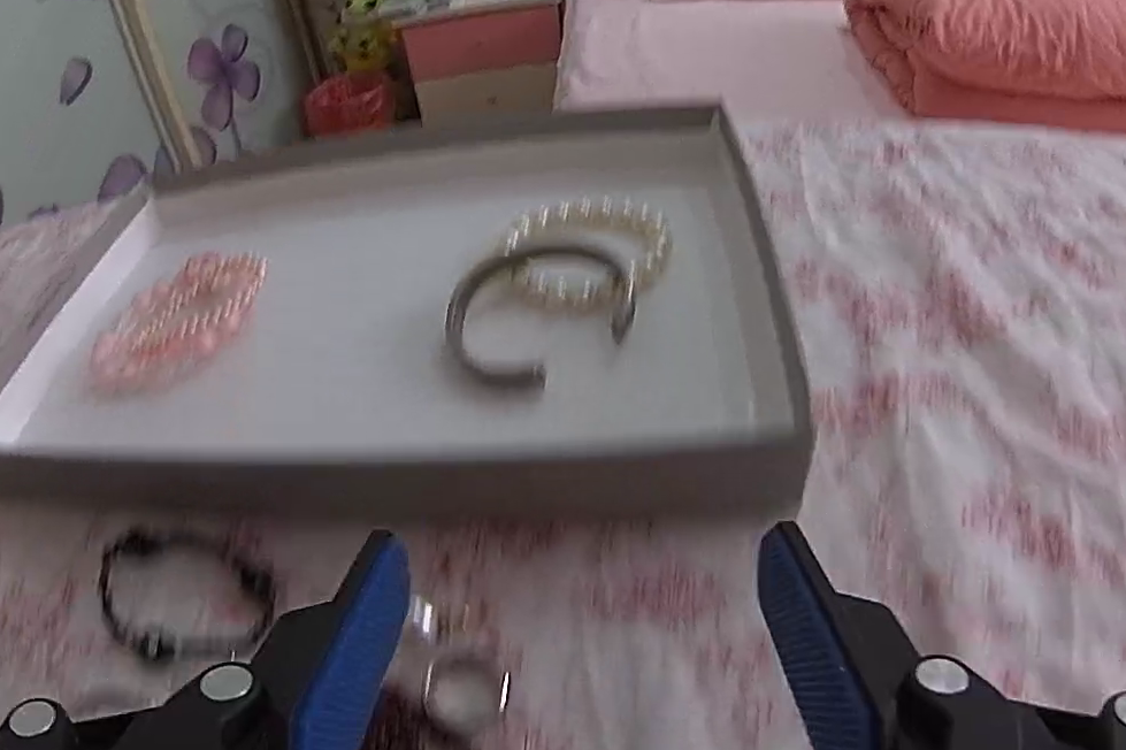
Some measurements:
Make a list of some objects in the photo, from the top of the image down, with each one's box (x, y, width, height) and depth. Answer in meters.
- red trash bin: [304, 71, 91, 66], 1.778 m
- pearl bracelet: [499, 196, 173, 116], 0.288 m
- silver ring: [445, 240, 192, 150], 0.229 m
- pink beaded bracelet: [90, 253, 177, 140], 0.271 m
- black bracelet: [98, 528, 180, 138], 0.169 m
- silver ring: [422, 651, 89, 87], 0.160 m

